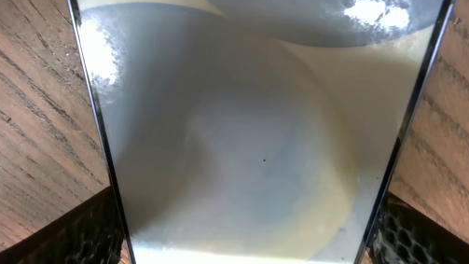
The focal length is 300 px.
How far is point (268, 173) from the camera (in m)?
0.08
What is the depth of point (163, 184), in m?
0.08
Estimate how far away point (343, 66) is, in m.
0.07
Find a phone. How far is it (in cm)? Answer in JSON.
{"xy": [257, 32], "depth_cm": 6.2}
